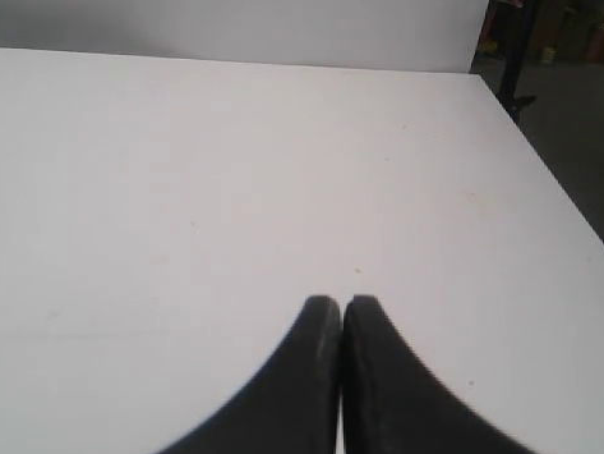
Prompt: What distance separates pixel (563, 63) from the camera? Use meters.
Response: 3.319m

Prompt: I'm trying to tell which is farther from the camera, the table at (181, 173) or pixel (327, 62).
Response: pixel (327, 62)

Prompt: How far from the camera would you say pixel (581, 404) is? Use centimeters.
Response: 34.0cm

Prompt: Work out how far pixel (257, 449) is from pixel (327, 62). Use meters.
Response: 0.684m

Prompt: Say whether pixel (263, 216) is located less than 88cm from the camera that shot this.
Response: yes

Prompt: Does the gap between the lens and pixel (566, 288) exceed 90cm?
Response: no

